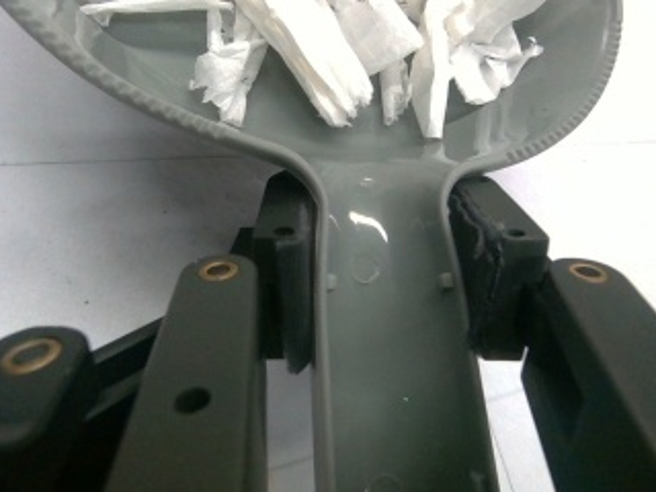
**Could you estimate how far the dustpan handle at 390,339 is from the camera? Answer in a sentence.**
The camera is separated from the dustpan handle at 390,339 by 0.087 m.

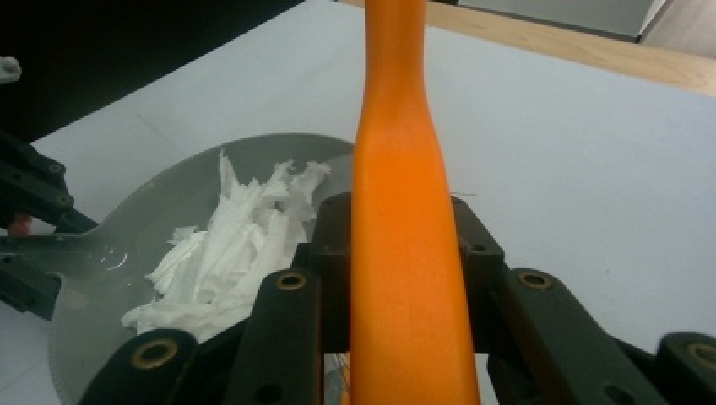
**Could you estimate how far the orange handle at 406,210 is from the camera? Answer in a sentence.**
The camera is separated from the orange handle at 406,210 by 0.081 m.

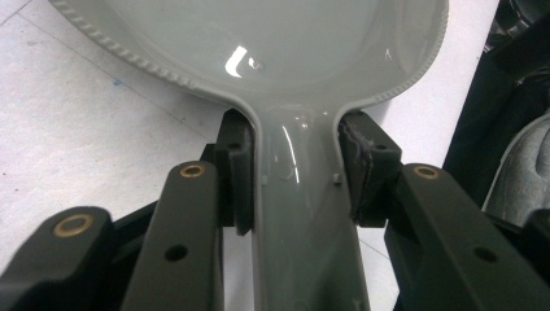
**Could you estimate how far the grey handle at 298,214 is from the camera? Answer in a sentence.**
The camera is separated from the grey handle at 298,214 by 0.084 m.

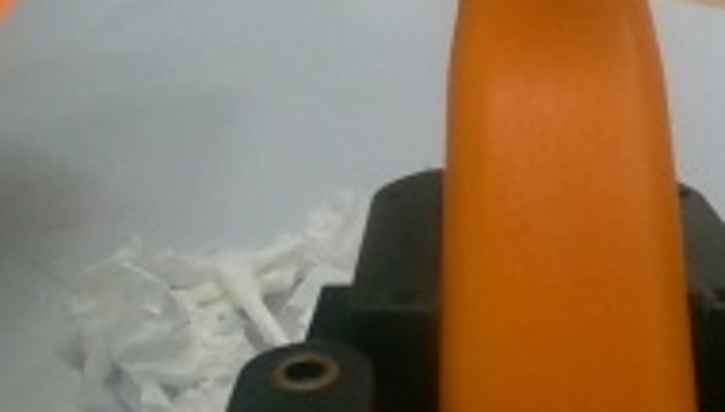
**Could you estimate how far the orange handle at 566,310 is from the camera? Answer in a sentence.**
The camera is separated from the orange handle at 566,310 by 0.072 m.

